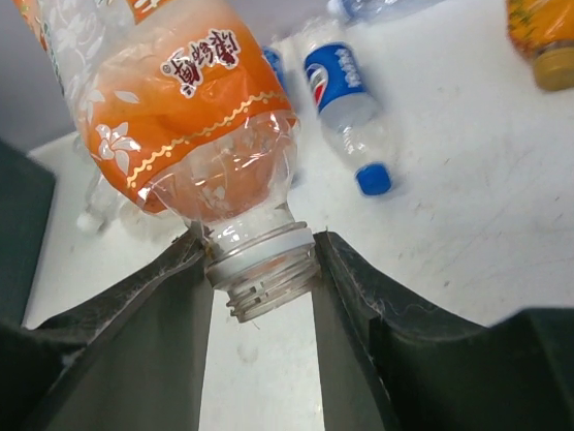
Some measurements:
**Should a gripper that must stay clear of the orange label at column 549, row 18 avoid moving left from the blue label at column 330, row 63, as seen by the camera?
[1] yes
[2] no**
[2] no

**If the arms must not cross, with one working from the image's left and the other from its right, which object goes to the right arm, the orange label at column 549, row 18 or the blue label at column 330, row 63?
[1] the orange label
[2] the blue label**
[1] the orange label

